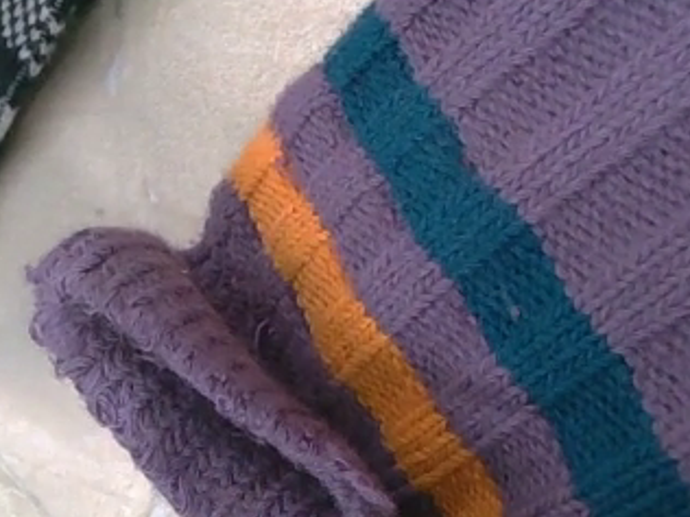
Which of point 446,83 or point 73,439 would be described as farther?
point 73,439

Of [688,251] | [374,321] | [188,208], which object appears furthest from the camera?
[188,208]

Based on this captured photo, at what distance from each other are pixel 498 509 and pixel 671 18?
1.79 inches

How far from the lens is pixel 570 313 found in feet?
0.246

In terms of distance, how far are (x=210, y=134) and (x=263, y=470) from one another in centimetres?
5.9

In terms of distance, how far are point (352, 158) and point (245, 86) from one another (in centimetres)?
3.5

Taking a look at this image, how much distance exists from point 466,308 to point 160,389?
0.033 meters

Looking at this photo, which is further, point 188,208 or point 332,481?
point 188,208

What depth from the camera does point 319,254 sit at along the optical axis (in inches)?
3.74

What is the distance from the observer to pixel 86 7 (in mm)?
152

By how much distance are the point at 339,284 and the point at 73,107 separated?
0.275ft

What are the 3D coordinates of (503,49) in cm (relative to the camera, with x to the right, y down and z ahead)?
(1.5, -2.0, 8.2)

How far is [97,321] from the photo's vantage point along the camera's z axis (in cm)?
9.3

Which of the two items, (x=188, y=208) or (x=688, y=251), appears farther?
(x=188, y=208)

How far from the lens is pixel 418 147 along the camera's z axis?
0.087 metres

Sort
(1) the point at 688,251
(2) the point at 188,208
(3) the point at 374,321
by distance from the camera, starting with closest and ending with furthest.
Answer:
1. (1) the point at 688,251
2. (3) the point at 374,321
3. (2) the point at 188,208

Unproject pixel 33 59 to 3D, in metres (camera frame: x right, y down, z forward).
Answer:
(-0.054, -0.035, 0.152)

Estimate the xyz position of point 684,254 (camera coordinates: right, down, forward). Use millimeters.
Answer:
(27, 0, 69)

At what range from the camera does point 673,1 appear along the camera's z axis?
7.2 centimetres

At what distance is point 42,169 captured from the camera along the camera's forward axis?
0.534 feet

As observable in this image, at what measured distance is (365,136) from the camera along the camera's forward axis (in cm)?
9.2

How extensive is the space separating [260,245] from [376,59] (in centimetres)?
2.6

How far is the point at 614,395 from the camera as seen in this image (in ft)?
0.237
